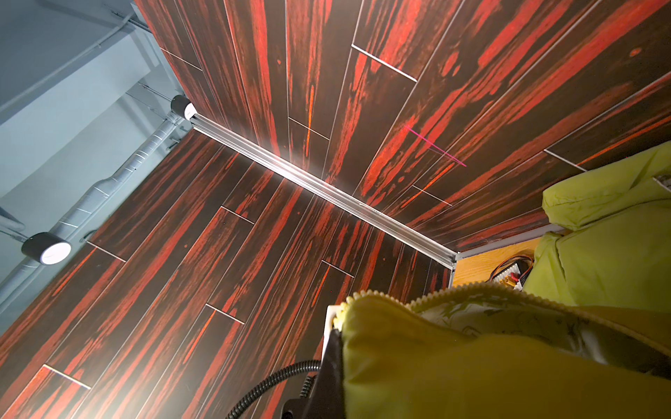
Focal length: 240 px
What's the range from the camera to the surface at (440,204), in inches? 23.1 in or so.
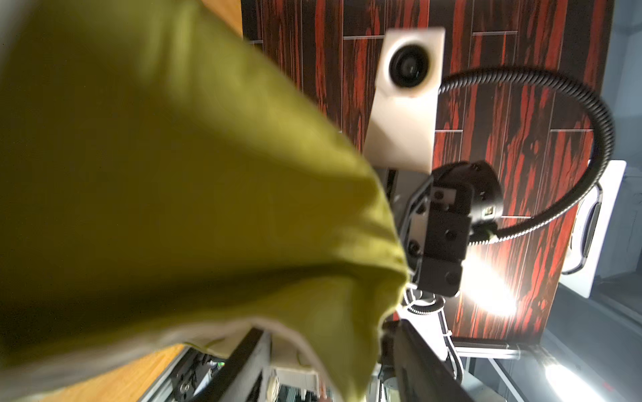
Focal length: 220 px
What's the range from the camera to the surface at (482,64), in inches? 23.5 in or so.
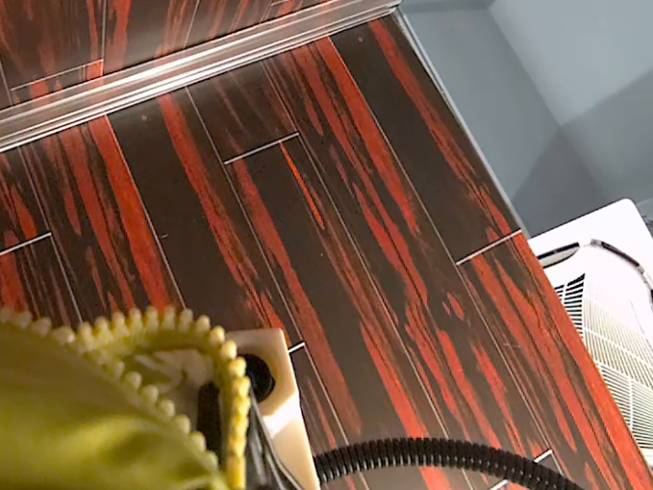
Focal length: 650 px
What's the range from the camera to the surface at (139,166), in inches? 30.3 in or so.
